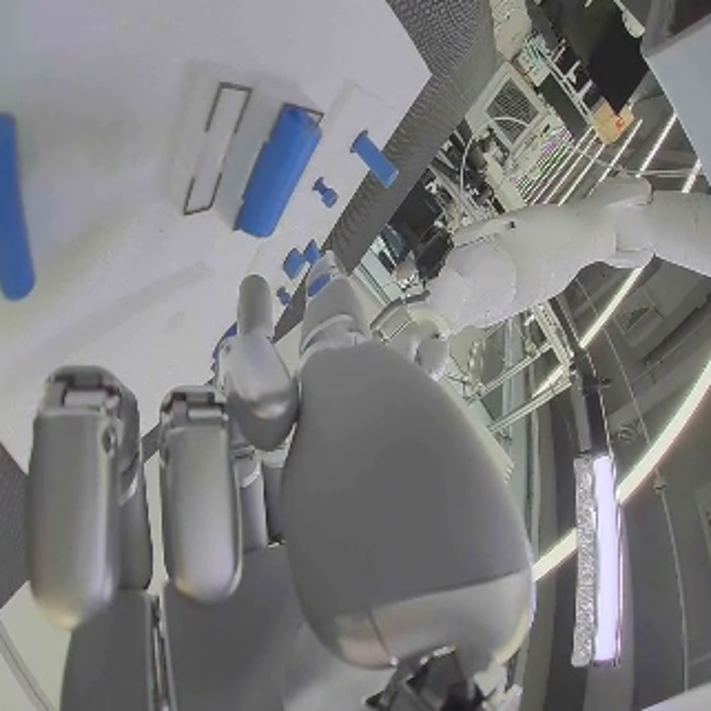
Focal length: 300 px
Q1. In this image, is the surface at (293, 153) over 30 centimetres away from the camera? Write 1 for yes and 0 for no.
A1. 0

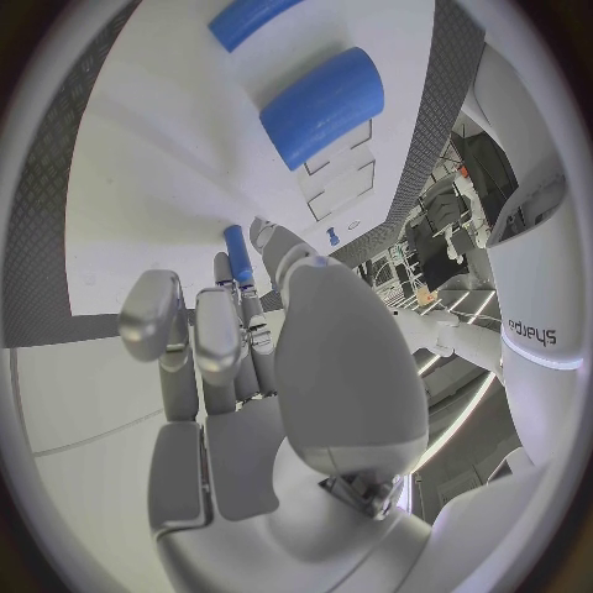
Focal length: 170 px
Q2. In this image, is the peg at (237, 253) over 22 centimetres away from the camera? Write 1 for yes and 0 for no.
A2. 0

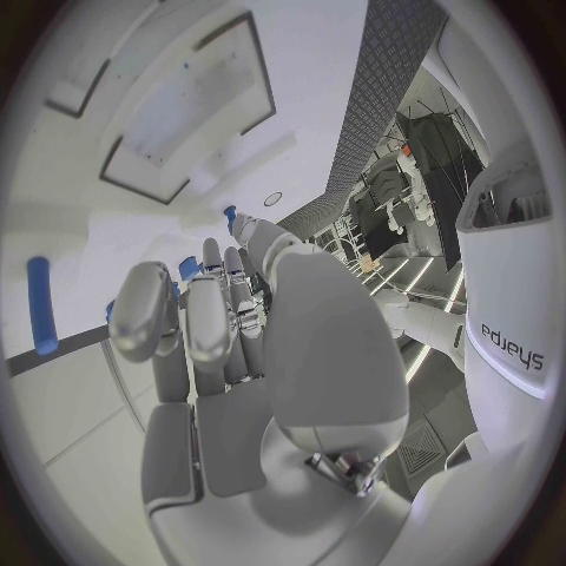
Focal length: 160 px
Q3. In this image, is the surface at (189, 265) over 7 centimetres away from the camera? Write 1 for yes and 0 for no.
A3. 1

